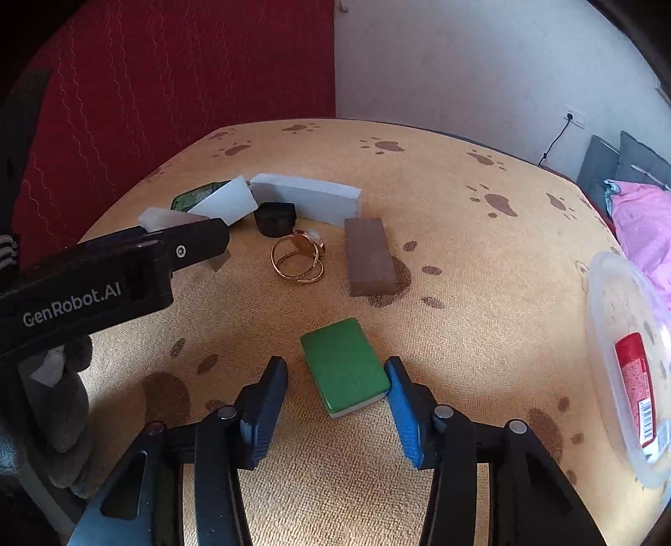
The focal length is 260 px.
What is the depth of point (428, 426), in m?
0.071
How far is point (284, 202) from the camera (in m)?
0.192
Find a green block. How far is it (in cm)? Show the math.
Location: (344, 366)
Opposite edges: (313, 379), (376, 353)
Span in the image = sqrt((376 - 313)^2 + (379 - 353)^2) = 68 px
Physical span: about 2.9 cm
Depth = focal length * physical span / span in the image = 260 * 2.9 / 68 = 11.1 cm
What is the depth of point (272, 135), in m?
0.350
